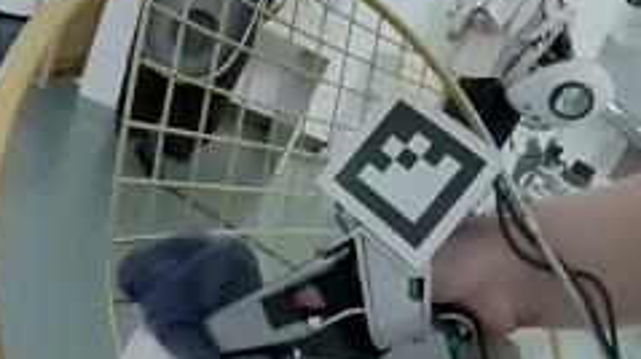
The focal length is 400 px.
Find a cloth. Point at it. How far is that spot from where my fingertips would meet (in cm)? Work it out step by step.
Where the fingertips would meet: pixel (294, 344), depth ~ 11.0 cm
Cloth: pixel (183, 279), depth ~ 25.4 cm
Ahead = object depth - fingertip depth = 25.4 - 11.0 = 14.4 cm
Right of the fingertips ~ -6.2 cm
Down from the fingertips ~ 2.5 cm
Distance = sqrt(ahead**2 + right**2 + down**2) = sqrt(14.4**2 + (-6.2)**2 + 2.5**2) = 15.9 cm
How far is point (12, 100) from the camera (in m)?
0.126
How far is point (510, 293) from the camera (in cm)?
17.6
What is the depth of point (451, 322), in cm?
18.5
